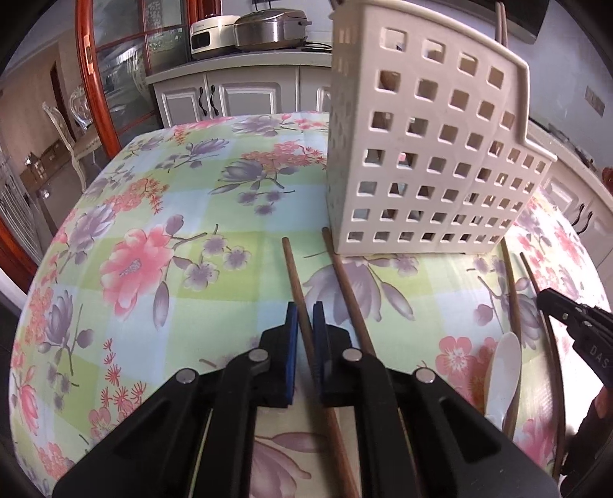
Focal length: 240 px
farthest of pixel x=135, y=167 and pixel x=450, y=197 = Pixel x=135, y=167
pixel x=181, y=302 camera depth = 135mm
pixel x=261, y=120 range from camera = 322mm
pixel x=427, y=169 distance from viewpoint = 100mm
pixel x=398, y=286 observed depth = 146mm
